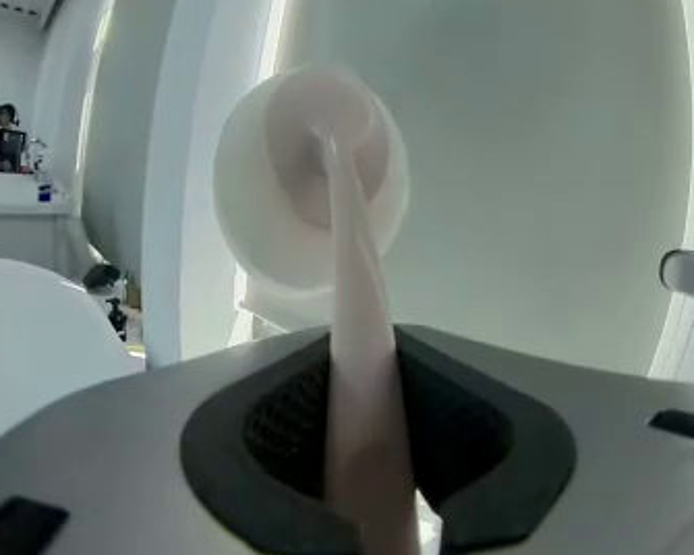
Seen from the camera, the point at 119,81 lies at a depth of 1214 millimetres.
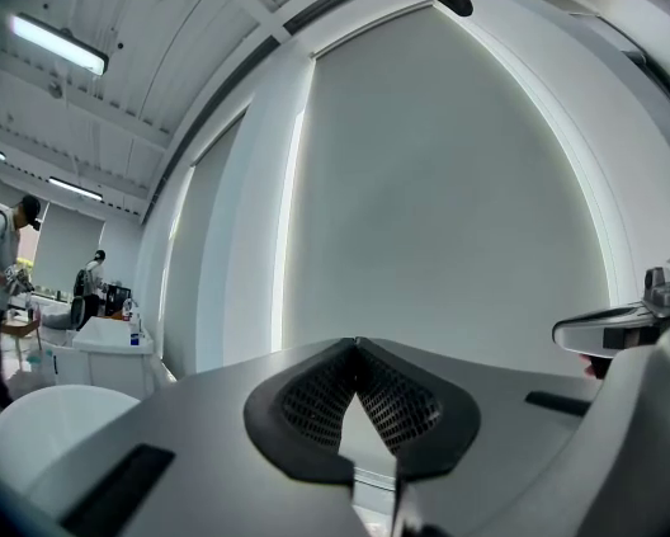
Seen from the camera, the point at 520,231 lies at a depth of 257 millimetres.
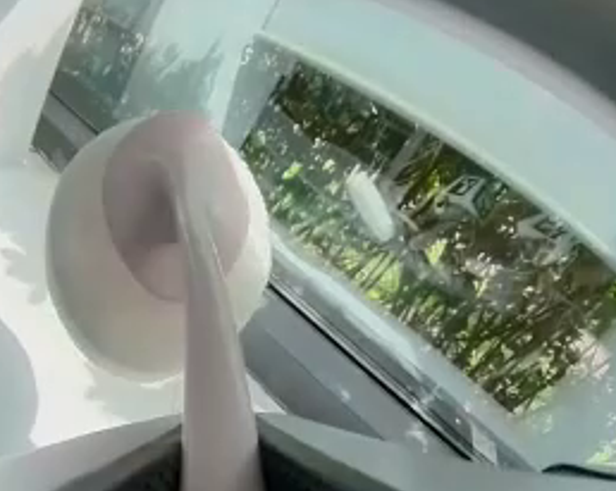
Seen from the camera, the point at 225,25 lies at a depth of 561 millimetres.
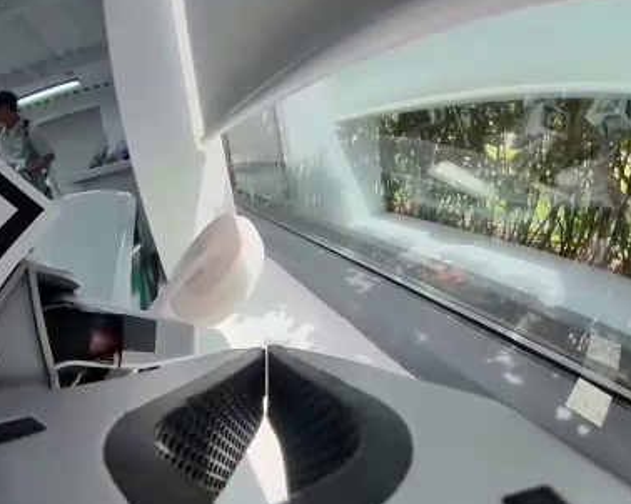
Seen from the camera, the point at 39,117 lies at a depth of 2531 millimetres.
